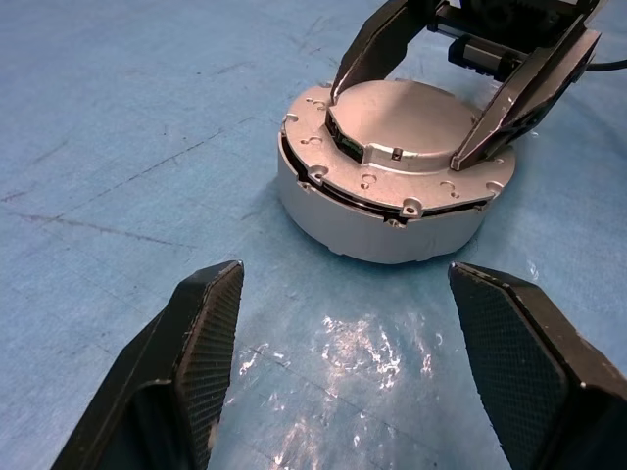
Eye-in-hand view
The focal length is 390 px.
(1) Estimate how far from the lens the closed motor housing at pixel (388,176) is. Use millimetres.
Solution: Roughly 134 millimetres from the viewpoint.
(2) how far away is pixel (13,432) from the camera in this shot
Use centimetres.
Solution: 10.4 centimetres, roughly.
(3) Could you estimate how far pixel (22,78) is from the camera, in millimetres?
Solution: 214 millimetres or so.
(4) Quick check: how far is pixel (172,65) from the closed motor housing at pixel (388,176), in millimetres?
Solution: 176 millimetres
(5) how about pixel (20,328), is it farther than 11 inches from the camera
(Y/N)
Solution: N.
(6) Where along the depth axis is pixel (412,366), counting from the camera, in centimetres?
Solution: Maybe 12.6 centimetres.
